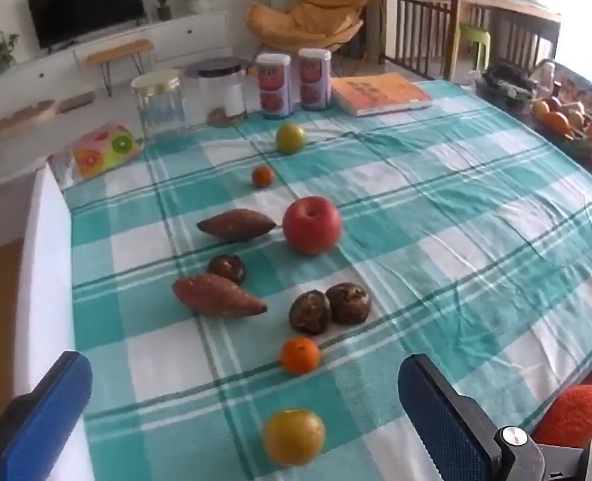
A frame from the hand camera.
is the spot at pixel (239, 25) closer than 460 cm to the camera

Yep

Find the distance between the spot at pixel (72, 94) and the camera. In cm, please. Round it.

228 cm

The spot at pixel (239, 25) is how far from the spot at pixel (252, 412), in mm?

3055 mm

